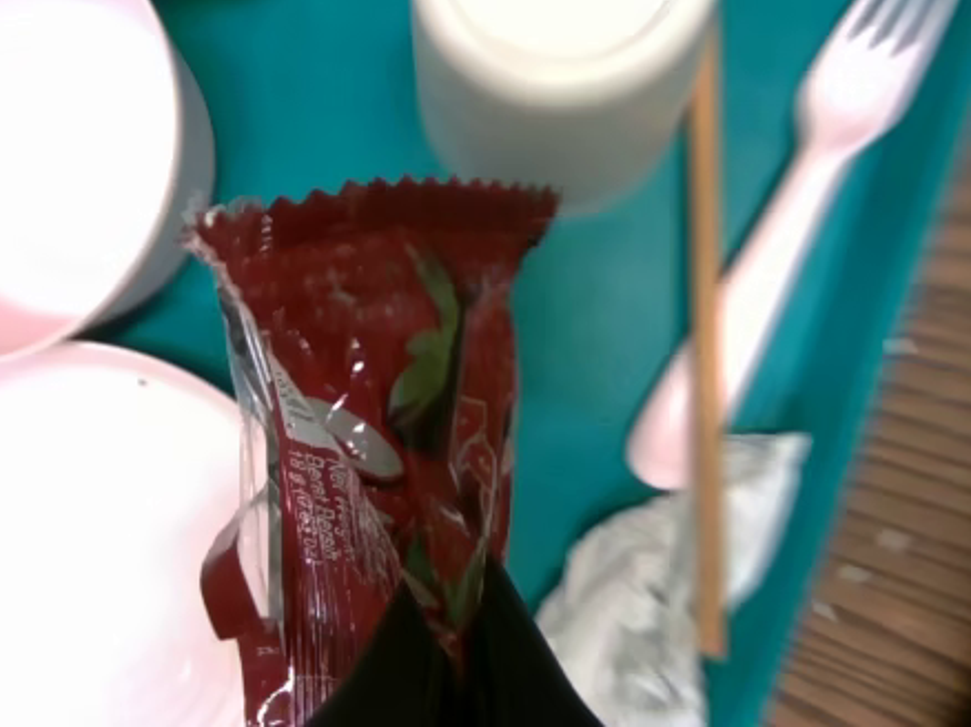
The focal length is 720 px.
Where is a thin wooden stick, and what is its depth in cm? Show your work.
Location: (706, 154)
Endpoints: (703, 61), (709, 655)
Size in pixels = √((709 - 703)² + (655 - 61)²) = 594 px
Physical size ≈ 16.0 cm
Distance = focal length · physical size / size in pixels = 720 · 16.0 / 594 = 19.4 cm
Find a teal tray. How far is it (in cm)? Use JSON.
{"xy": [291, 41], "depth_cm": 21.8}
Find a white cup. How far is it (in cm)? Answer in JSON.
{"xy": [561, 14], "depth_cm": 12.7}
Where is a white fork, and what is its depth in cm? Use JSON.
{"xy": [878, 52], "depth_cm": 19.5}
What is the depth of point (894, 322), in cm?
18.7
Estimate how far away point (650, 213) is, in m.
0.21
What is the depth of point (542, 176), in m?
0.17
